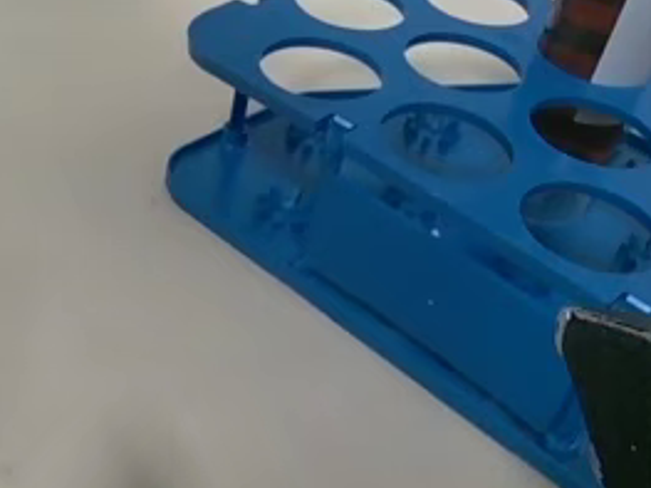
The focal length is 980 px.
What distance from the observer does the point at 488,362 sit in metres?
0.21

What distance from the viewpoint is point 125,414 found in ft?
0.63

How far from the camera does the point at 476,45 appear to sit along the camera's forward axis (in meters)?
0.26

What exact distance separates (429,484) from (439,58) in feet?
0.44

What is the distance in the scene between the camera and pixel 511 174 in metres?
0.21

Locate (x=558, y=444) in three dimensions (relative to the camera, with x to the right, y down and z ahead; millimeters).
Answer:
(47, 41, 206)

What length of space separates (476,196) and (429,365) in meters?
0.04

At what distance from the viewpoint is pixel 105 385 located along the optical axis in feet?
0.65

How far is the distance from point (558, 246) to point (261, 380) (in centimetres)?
6.7

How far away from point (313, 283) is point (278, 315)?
0.01m

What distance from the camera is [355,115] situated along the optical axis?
0.711ft

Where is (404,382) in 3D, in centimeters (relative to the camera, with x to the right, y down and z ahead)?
(1.7, 3.1, 22.1)

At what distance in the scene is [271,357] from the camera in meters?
0.22

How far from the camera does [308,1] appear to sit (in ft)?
1.13

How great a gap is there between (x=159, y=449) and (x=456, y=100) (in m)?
0.10

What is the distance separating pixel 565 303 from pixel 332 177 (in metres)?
0.06

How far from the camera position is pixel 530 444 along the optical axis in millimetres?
207

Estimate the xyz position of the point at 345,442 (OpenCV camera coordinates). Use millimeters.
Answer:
(4, 41, 203)
